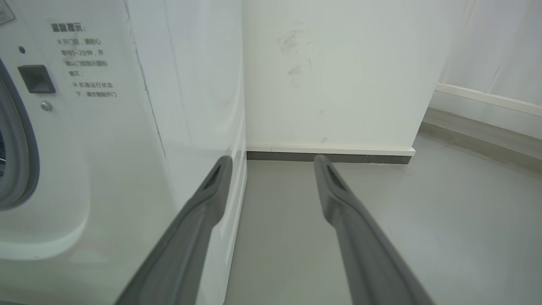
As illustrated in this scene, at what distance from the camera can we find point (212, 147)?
315 millimetres

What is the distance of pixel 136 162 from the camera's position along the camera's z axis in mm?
173

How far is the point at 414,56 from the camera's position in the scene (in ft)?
2.227

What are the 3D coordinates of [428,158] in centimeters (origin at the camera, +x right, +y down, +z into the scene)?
(73.7, 3.7, 95.0)

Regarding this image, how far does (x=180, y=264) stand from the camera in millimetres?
61

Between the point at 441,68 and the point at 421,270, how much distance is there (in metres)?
0.648

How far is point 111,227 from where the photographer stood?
222mm

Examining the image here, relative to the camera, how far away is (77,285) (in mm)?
311

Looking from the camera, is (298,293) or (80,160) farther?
(298,293)

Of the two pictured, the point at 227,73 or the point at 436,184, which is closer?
the point at 227,73

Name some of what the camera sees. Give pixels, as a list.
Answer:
- dark baseboard [331, 156]

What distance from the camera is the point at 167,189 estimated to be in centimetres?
18.9

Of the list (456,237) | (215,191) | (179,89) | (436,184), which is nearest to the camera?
(215,191)

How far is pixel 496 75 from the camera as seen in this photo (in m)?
1.026

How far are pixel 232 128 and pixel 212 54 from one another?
202mm

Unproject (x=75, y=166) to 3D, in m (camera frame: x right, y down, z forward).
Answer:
(-0.194, 0.016, 0.202)

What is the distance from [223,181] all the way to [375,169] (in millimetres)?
919

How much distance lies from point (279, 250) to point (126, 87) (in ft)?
1.763
